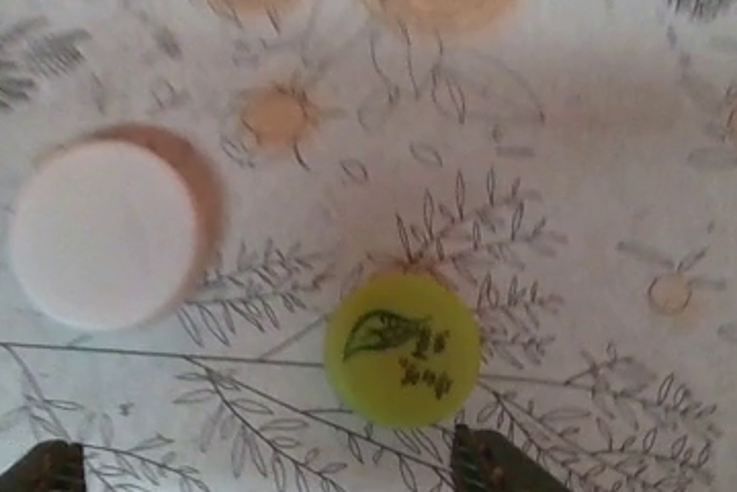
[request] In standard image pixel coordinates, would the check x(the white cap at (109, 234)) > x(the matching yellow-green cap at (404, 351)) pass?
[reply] no
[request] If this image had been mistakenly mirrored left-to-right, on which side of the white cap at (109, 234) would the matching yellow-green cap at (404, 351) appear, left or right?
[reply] left
